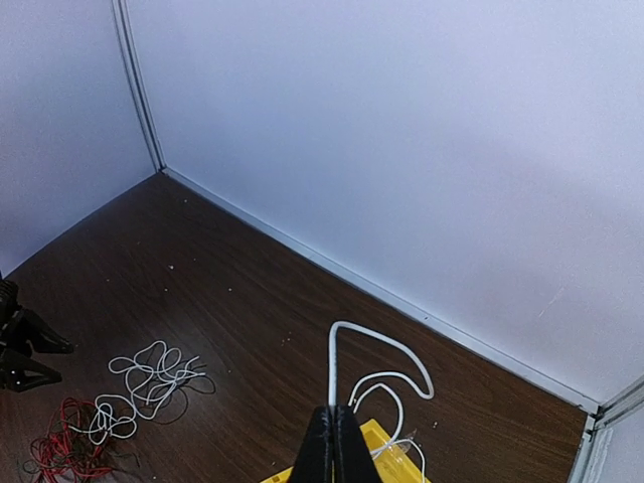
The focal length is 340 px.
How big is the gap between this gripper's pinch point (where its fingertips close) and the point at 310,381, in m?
0.381

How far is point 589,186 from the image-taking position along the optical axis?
27.0 centimetres

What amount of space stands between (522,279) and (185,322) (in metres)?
0.503

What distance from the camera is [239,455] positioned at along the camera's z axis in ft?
1.193

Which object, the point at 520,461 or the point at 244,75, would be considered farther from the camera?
the point at 244,75

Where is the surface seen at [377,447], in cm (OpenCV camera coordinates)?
(5.4, 22.0, 31.4)

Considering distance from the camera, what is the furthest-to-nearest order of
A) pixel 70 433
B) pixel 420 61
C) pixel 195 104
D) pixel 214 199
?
pixel 214 199 > pixel 195 104 > pixel 70 433 > pixel 420 61

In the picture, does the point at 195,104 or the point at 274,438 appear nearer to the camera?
the point at 274,438

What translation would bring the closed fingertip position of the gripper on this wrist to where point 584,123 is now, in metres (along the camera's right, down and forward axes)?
(0.238, -0.163, 0.151)

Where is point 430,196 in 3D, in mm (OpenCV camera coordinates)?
(129, -54, 413)

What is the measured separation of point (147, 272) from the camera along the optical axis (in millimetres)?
595

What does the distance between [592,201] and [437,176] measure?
0.184 meters

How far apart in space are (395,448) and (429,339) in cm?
21.1

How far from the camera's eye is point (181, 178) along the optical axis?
84.0 centimetres

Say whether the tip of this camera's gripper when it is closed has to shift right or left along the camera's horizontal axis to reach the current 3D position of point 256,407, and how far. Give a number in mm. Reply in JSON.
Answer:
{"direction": "left", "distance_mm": 97}

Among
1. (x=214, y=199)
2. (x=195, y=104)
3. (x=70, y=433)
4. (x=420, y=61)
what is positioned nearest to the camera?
(x=420, y=61)

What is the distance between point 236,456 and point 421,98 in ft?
1.584

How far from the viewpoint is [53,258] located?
62.3 centimetres

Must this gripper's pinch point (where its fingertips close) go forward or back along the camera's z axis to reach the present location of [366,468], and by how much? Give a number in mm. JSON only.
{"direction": "back", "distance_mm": 31}

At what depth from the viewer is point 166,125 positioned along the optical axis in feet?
2.533

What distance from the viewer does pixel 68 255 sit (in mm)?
629

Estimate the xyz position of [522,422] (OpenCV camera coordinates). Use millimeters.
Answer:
(273, 254, 374)

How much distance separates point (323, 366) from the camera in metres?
0.461

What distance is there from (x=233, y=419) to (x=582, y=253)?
18.72 inches

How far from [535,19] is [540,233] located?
22.9 cm

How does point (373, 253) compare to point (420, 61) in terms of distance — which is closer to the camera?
point (420, 61)

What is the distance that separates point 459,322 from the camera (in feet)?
1.641
